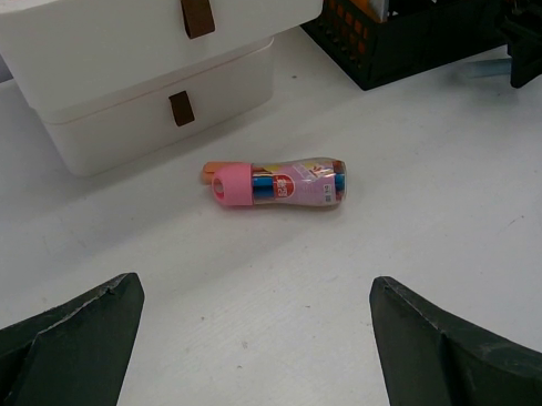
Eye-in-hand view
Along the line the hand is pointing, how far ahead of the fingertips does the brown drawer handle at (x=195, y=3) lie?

The brown drawer handle at (x=195, y=3) is 0.244 m ahead.

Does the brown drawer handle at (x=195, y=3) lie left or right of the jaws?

Left for the brown drawer handle at (x=195, y=3).

